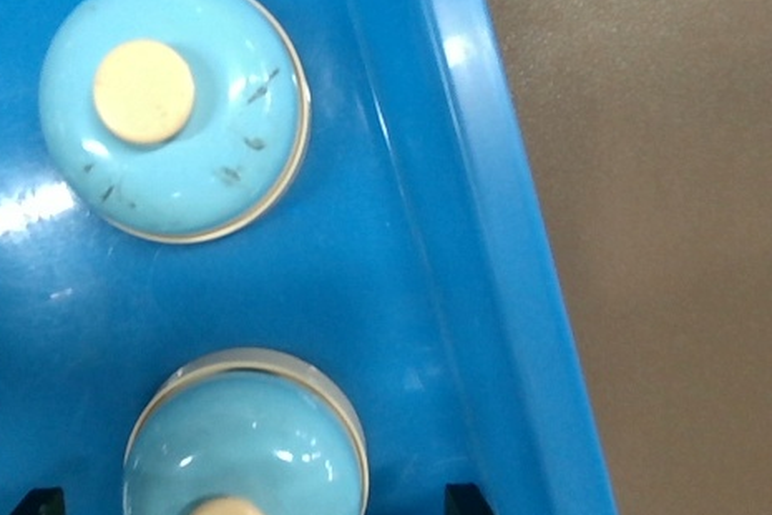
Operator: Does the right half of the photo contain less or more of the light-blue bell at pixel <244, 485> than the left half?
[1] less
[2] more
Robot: 1
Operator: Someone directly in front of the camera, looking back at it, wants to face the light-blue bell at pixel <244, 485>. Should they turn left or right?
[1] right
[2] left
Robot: 1
